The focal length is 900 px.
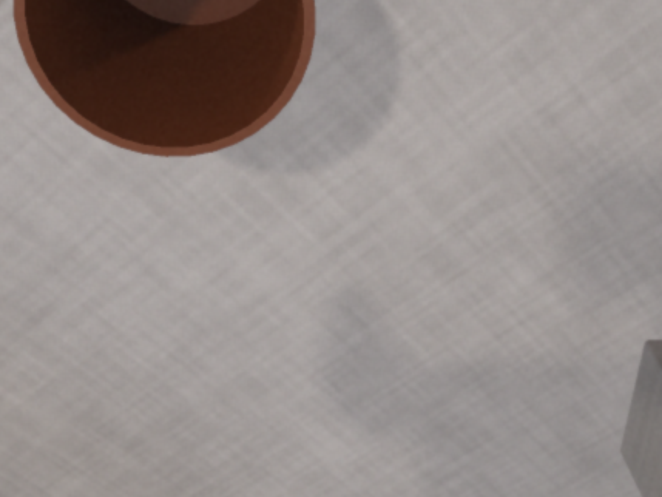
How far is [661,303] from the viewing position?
0.426 metres

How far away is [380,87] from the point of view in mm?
354

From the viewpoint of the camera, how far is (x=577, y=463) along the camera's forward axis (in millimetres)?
486

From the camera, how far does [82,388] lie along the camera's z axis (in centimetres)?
43.4

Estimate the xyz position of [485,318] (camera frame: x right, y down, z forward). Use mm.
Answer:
(72, 33, 425)

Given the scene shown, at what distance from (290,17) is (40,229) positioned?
167mm

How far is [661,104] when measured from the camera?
36.7 cm

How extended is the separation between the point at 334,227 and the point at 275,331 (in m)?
0.063

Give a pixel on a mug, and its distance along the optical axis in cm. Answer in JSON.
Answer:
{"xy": [167, 13], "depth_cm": 32.7}

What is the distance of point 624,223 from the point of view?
1.308 ft

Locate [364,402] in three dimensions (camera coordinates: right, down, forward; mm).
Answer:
(17, 77, 451)

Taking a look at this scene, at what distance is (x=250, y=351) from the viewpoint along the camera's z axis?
1.401 feet

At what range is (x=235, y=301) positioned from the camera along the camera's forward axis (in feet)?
1.344
